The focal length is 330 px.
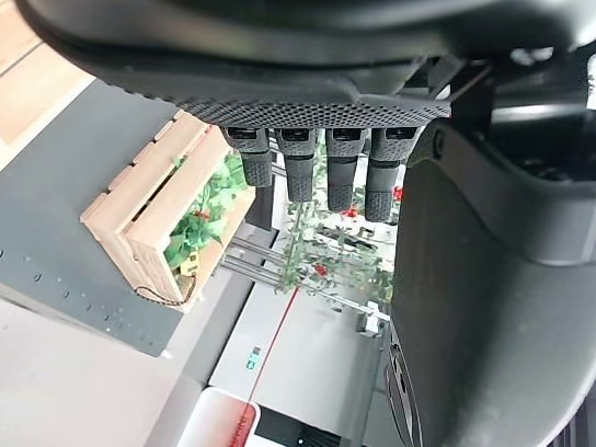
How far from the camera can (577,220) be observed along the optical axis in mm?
43

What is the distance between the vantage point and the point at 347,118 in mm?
89

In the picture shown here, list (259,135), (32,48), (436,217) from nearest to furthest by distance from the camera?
(436,217), (259,135), (32,48)

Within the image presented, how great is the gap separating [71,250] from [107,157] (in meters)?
0.154

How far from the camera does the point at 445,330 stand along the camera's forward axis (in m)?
0.065

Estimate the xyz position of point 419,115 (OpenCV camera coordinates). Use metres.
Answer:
(0.031, -0.027, 0.083)

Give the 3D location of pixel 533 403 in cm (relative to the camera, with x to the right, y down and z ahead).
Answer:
(4.4, 3.4, 6.0)

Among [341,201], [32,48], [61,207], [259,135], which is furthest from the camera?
[61,207]

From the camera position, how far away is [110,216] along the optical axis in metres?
0.510

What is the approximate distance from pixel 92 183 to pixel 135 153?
91 mm

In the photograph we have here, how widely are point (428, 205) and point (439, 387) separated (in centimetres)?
3.9

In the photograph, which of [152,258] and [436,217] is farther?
[152,258]

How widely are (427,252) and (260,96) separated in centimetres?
4.6

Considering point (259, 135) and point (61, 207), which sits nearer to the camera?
point (259, 135)

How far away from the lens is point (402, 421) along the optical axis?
92mm

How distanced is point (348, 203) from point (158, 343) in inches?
40.83

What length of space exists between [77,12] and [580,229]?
3.08 inches

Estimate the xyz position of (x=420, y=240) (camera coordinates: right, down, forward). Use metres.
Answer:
(0.028, 0.004, 0.074)

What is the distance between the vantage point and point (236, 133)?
0.119m

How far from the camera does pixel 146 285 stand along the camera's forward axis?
67.6 centimetres

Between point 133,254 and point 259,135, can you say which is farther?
point 133,254

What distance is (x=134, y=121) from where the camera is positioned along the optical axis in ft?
1.840

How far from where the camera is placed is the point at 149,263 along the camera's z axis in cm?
57.2
